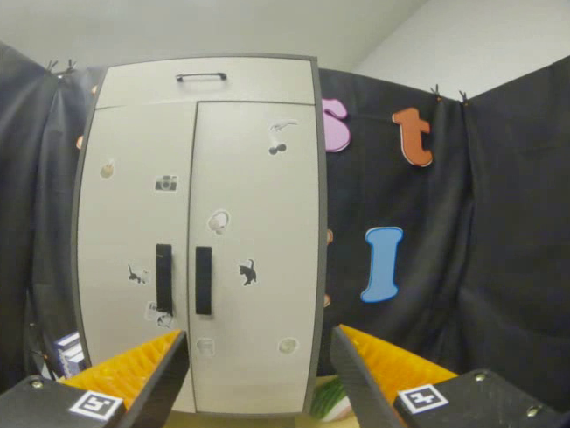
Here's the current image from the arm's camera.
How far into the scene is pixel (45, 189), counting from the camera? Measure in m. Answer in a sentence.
From the viewpoint of this photo, pixel (45, 189) is 0.685 meters away.

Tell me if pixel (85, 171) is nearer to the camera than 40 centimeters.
no

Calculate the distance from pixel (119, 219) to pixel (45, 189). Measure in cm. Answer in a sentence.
The distance from pixel (119, 219) to pixel (45, 189) is 49.7 centimeters.

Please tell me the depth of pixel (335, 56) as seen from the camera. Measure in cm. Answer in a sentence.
Seen from the camera, pixel (335, 56) lies at a depth of 230.5 centimeters.

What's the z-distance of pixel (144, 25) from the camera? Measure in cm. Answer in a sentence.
The camera sees pixel (144, 25) at a depth of 158.6 centimeters.

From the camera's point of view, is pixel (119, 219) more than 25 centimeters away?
yes

